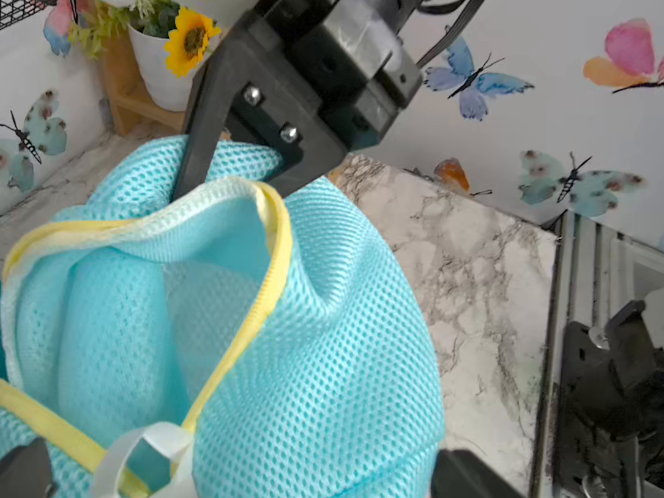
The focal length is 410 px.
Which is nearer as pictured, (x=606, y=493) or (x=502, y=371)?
(x=606, y=493)

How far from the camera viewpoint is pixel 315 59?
14.6cm

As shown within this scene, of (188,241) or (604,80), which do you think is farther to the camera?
(604,80)

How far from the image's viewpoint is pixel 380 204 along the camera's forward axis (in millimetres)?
672

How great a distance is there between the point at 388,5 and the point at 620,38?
530mm

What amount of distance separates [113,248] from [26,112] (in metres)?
0.527

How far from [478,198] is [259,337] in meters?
0.706

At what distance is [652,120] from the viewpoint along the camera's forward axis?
62.8cm

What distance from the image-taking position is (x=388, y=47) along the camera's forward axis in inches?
5.85

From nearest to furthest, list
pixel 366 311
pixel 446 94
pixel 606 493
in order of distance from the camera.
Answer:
pixel 366 311 → pixel 606 493 → pixel 446 94

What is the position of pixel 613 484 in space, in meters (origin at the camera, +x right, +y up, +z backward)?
(0.263, -0.214, -0.483)

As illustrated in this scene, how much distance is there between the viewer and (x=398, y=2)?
0.177 metres

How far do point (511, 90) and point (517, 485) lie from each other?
473mm

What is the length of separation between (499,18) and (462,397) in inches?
17.83

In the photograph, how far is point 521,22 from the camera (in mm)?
591

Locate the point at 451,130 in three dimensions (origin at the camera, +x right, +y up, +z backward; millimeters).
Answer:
(181, 179, -718)

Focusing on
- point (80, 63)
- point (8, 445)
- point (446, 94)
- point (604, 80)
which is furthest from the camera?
point (446, 94)

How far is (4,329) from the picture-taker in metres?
0.128

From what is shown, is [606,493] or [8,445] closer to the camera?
[8,445]

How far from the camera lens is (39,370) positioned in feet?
0.435

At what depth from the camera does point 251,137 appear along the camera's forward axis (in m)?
0.163

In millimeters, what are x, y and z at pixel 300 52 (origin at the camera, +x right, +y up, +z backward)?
(-12, 66, -147)

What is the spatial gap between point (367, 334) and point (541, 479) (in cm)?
41.6
